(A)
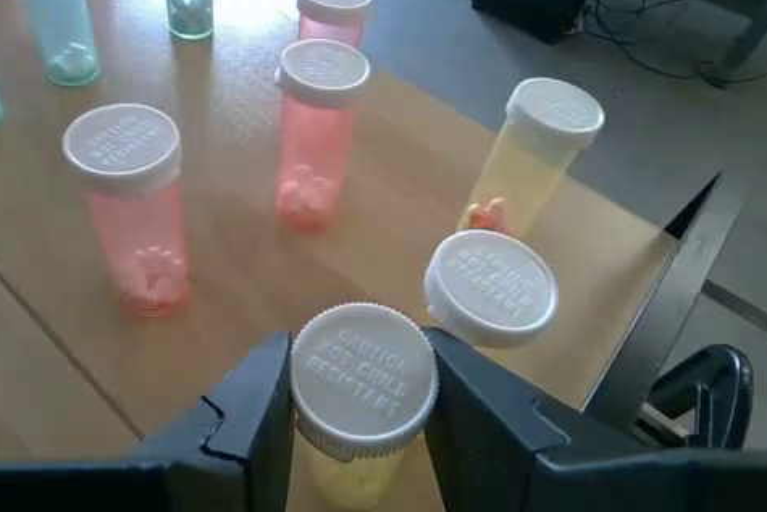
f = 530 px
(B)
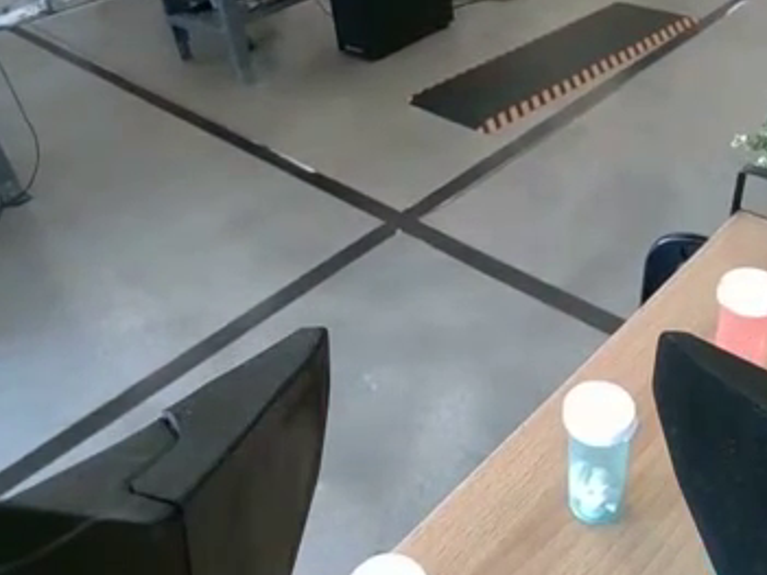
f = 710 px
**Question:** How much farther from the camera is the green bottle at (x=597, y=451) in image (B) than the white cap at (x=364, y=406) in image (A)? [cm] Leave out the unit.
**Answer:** 18.5

